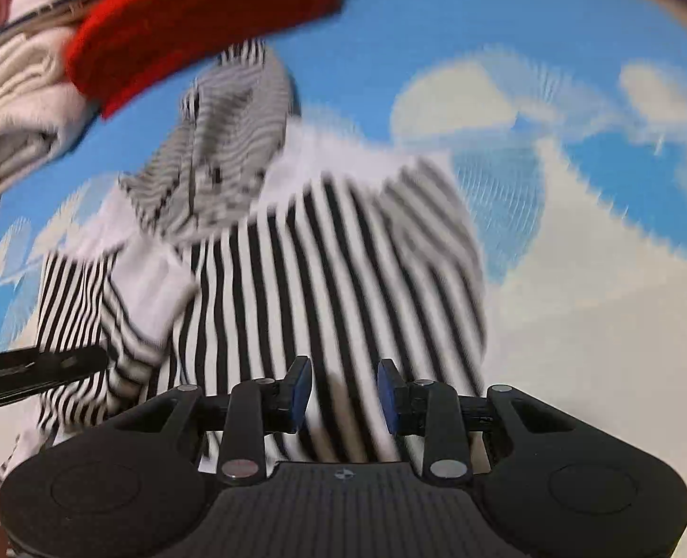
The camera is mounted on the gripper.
In the real scene, the striped garment at (301, 269) and point (118, 328) are separated by 17.0 centimeters, point to point.
The distance from point (169, 298) to point (472, 216) is 24.3 centimeters.
Straight-line distance, point (534, 371) to point (315, 536): 18.2 centimeters.
The depth of the striped garment at (301, 269) is 24.8 centimeters.
Of point (534, 371) and point (118, 328), the lower depth value goes to point (534, 371).
In the comparison between point (472, 216) and point (274, 135), the closer to the camera is point (472, 216).
distance from point (274, 135) to point (363, 3) is roughly 47.2 centimeters
